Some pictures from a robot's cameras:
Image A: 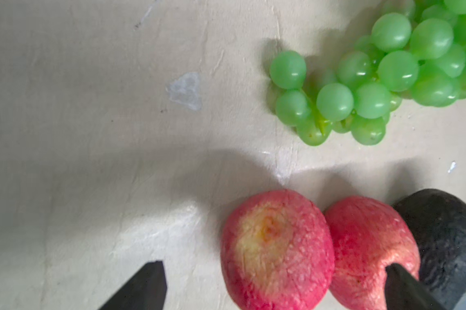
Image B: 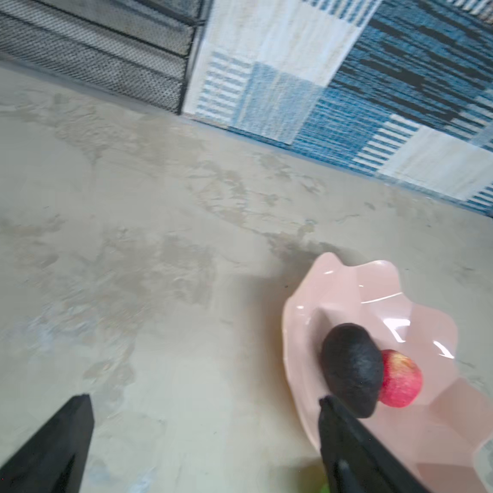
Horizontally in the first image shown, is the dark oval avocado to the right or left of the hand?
right
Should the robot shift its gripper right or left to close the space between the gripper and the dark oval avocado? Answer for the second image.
right
